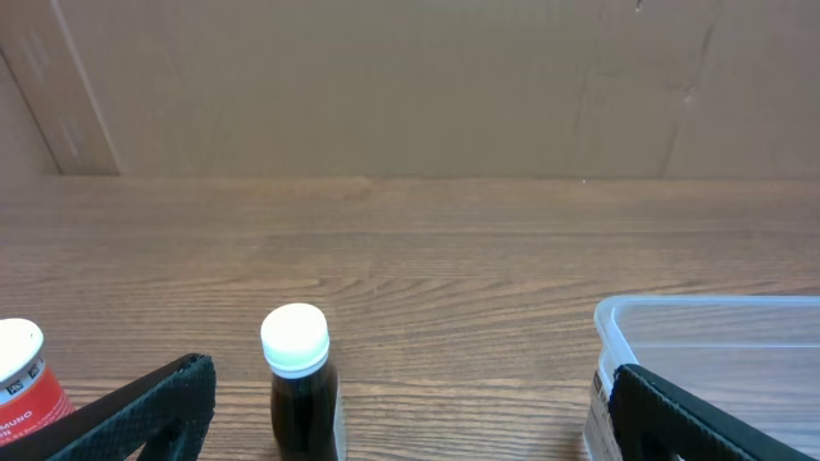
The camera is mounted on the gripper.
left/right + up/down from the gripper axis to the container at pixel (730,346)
right by 0.183 m; down by 0.090 m
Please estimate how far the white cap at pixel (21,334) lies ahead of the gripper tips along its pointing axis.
around 0.047 m
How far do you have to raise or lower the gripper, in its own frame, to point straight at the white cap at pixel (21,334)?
down by 0.027 m
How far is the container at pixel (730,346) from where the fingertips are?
around 0.233 m
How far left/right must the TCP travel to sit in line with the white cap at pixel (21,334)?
left by 0.142 m
